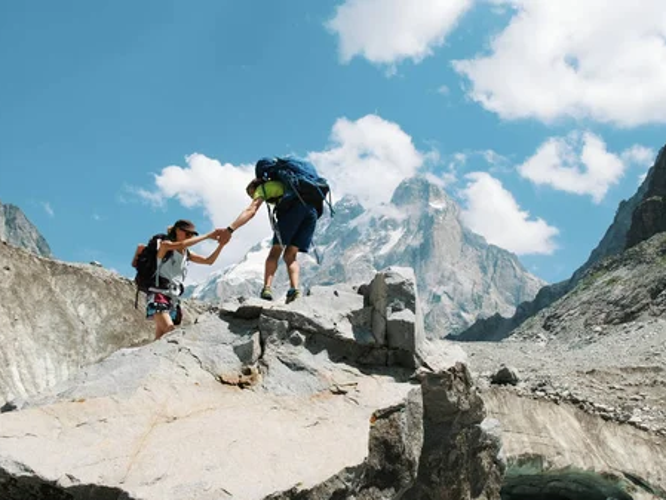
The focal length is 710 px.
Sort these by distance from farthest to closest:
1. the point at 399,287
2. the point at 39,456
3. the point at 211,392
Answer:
the point at 399,287, the point at 211,392, the point at 39,456

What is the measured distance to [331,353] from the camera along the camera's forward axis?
381 inches

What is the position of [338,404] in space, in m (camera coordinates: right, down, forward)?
(0.08, 1.89, 8.69)

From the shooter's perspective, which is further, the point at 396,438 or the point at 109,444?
the point at 396,438

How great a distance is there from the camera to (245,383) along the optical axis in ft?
28.4

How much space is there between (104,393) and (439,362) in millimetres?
4615

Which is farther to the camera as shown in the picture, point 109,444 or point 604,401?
point 604,401

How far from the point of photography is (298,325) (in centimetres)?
962

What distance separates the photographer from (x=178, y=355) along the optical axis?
8.89 m

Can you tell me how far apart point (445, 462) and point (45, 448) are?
18.0 ft

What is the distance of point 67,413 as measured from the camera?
7542mm

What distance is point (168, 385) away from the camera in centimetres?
834

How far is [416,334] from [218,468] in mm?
3917

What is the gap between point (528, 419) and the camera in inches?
681

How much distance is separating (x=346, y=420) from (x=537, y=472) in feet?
32.8

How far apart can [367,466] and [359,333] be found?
2264 millimetres

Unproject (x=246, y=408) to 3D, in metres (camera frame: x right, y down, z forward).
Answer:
(-0.98, 1.82, 8.18)

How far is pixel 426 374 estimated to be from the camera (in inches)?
387

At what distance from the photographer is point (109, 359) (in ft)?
29.0

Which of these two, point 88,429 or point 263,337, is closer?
point 88,429

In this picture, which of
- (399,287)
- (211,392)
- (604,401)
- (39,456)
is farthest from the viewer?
(604,401)

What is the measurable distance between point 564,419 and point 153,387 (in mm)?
12865

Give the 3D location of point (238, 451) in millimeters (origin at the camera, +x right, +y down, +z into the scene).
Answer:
(-958, 2043, 7234)
